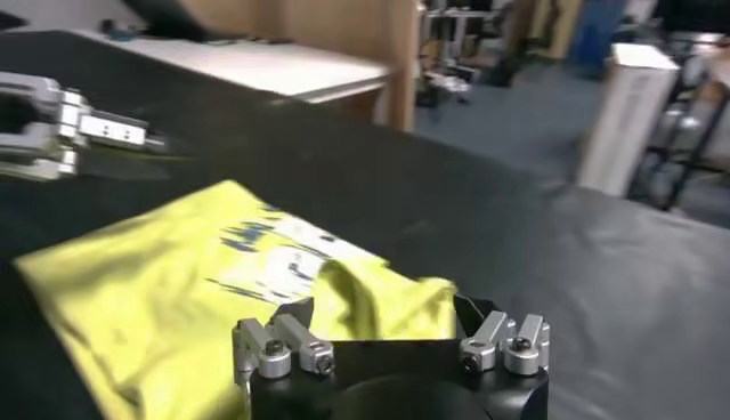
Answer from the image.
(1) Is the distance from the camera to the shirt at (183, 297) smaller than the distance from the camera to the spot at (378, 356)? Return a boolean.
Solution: False
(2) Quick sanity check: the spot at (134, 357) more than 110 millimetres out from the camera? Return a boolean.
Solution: True
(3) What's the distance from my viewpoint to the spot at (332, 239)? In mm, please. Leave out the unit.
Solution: 327
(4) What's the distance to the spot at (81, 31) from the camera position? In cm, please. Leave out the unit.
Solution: 147.9
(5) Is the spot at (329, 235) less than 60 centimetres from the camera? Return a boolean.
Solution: True
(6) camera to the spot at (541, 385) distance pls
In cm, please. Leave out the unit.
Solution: 14.2
